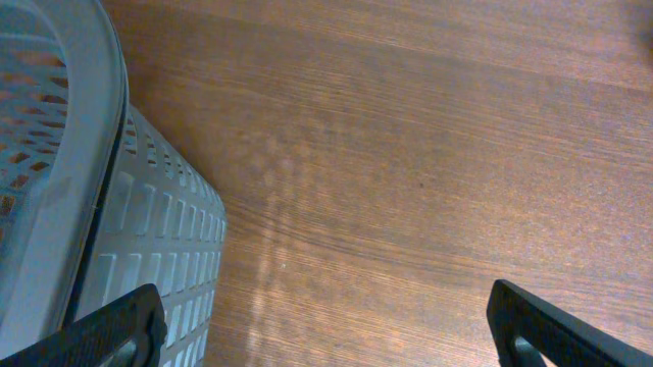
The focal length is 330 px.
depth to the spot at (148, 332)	9 cm
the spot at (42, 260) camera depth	11 cm
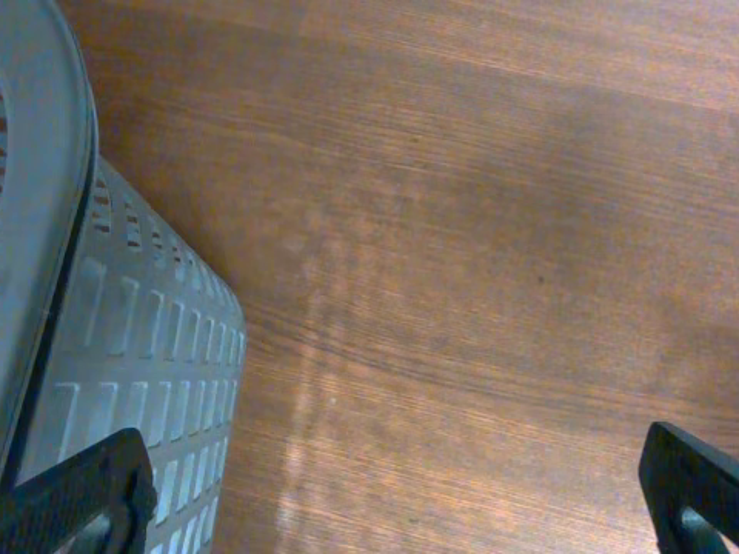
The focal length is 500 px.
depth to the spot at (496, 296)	38 cm
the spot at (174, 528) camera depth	27 cm
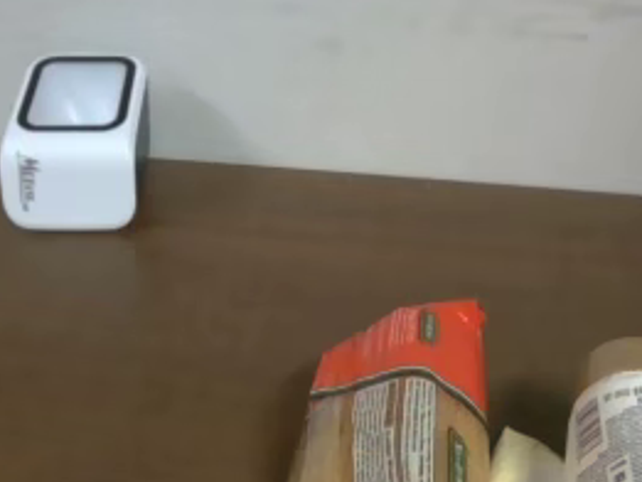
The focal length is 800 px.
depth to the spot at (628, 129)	60 cm
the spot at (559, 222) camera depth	57 cm
